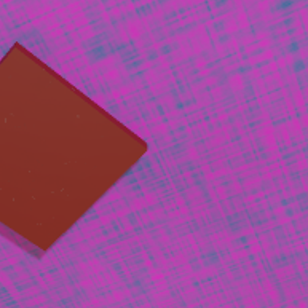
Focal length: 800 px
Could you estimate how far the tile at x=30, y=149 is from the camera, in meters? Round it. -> Depth: 0.23 m.
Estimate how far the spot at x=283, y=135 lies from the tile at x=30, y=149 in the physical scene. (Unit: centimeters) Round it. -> They're about 7 cm apart.
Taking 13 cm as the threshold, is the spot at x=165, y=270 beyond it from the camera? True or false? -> True
